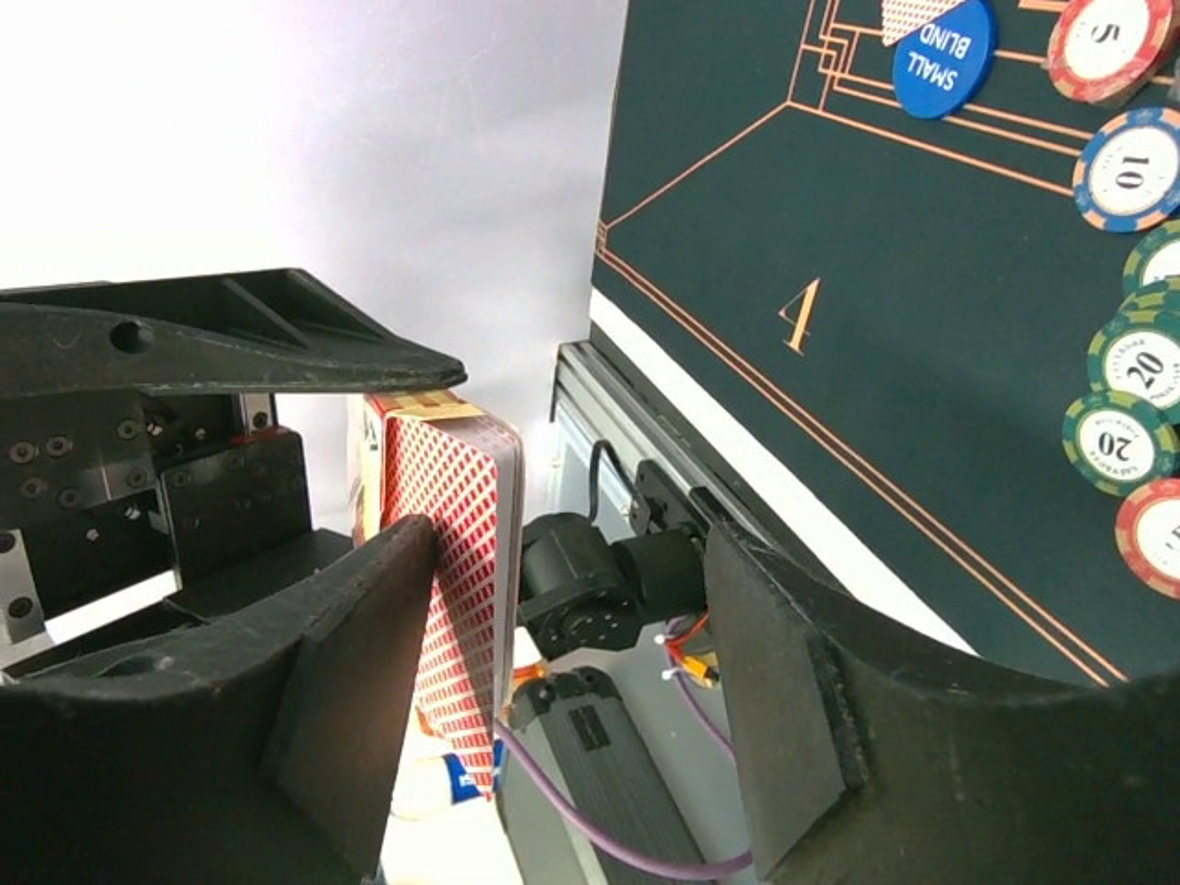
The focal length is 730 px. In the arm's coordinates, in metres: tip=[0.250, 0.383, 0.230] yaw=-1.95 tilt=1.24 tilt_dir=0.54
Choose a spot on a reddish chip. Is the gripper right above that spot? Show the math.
Reddish chip: at (1149, 515)
Going straight down, the gripper lands at: (571, 531)
Error right in the image ≈ -0.003 m
Error up in the image ≈ -0.028 m, ignoring height (the point only appears above the landing spot because of the viewpoint)
Image right, in the arm's axes = (cos(yaw), sin(yaw)) = (cos(-1.95), sin(-1.95)) = (-0.370, -0.929)
Image up, in the arm's axes = (-sin(yaw), cos(yaw)) = (0.929, -0.370)
Move = error right × image right + error up × image up = -0.003 × (-0.370, -0.929) + (-0.028) × (0.929, -0.370) = (-0.025, 0.013) m
Target = tip + move = (0.250, 0.383) + (-0.025, 0.013) = (0.225, 0.396) m
Length of the move = √((-0.025)² + 0.013²) = 0.028 m
Lined up (within 0.02 m)? 0.028 ≥ 0.02, so no
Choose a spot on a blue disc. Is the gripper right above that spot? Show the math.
Blue disc: at (944, 59)
Going straight down, the gripper lands at: (571, 531)
Error right in the image ≈ -0.117 m, ignoring height (the point only appears right of the landing spot because of the viewpoint)
Error up in the image ≈ 0.134 m
Image right, in the arm's axes = (cos(yaw), sin(yaw)) = (cos(-1.95), sin(-1.95)) = (-0.370, -0.929)
Image up, in the arm's axes = (-sin(yaw), cos(yaw)) = (0.929, -0.370)
Move = error right × image right + error up × image up = -0.117 × (-0.370, -0.929) + 0.134 × (0.929, -0.370) = (0.168, 0.059) m
Target = tip + move = (0.250, 0.383) + (0.168, 0.059) = (0.418, 0.442) m
Length of the move = √(0.168² + 0.059²) = 0.178 m
Lined up (within 0.02 m)? 0.178 ≥ 0.02, so no
